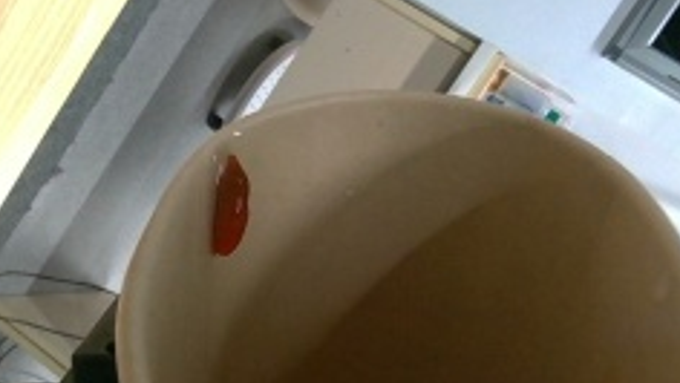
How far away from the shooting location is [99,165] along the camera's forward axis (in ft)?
5.357

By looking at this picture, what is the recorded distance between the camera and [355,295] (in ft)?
0.456

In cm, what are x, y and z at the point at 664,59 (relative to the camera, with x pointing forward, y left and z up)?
(134.5, -68.1, 27.5)

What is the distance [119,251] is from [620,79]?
1.510 meters

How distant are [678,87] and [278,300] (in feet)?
4.693

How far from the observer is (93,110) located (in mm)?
1488

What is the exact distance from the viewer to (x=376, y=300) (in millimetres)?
142

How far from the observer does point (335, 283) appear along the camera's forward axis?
0.134m

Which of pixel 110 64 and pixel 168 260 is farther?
pixel 110 64

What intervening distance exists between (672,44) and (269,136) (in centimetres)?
146.5

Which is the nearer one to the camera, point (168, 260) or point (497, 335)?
point (168, 260)

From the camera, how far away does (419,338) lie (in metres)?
0.147

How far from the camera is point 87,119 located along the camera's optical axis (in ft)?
4.894

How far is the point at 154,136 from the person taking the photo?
1.788 m

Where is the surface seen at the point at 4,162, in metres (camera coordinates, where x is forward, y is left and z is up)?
(0.414, 0.222, 0.019)

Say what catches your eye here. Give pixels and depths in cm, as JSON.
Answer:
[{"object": "cup", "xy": [430, 335], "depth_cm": 14.5}]

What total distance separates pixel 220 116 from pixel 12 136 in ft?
5.535

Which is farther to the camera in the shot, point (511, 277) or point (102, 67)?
point (102, 67)
